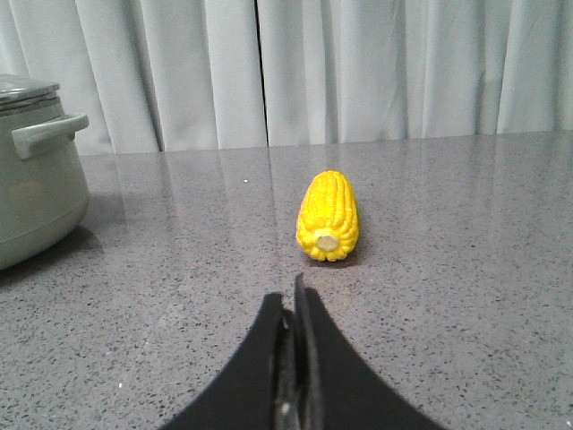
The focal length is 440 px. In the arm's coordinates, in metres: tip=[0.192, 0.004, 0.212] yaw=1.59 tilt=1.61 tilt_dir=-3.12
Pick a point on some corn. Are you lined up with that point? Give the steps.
Corn: pixel (328, 216)
Going straight down, the gripper lands: below the picture
Error right in the picture ≈ 0.024 m
Error up in the picture ≈ 0.228 m
Picture right, in the arm's axes = (cos(yaw), sin(yaw)) = (cos(1.59), sin(1.59)) = (-0.019, 1.000)
Picture up, in the arm's axes = (-sin(yaw), cos(yaw)) = (-1.000, -0.019)
Move = error right × picture right + error up × picture up = 0.024 × (-0.019, 1.000) + 0.228 × (-1.000, -0.019) = (-0.228, 0.020) m
Target = tip + move = (0.192, 0.004) + (-0.228, 0.020) = (-0.036, 0.024) m
Length of the move = √((-0.228)² + 0.020²) = 0.229 m
Lined up (within 0.02 m)? 0.229 ≥ 0.02, so no
